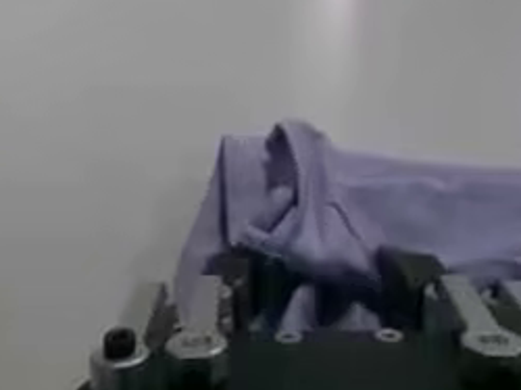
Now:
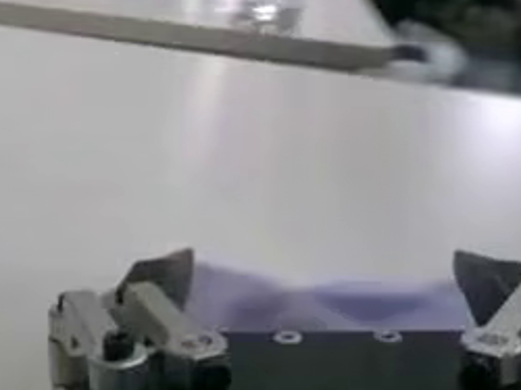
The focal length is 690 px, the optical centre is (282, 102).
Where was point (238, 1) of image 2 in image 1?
out of view
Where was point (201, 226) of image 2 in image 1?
[360, 55]
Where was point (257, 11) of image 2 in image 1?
out of view
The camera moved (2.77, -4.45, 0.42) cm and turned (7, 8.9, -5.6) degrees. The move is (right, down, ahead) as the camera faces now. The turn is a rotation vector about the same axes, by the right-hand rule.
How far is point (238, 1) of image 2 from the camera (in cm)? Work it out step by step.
Same point in image 1: out of view, so can't triangulate
Depth by eye ≈ 76.1 cm
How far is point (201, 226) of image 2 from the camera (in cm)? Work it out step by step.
Same point in image 1: (360, 55)
Lens distortion: small
Corrected for the turn = (360, 55) rotated by (-7, -8.9, 5.6) degrees = (253, 142)
Parallax in y = 142 − 226 = -84 px
Pixels from centre = 142 − 102 = 40 px
Depth = (focal length × move down − pixels from centre × move ahead) / parallax = (690 × (-4.45) − 40 × 0.42) / (-84) = (-3070.5 − 16.8) / (-84) = -3087.3 / (-84) = 36.8 cm
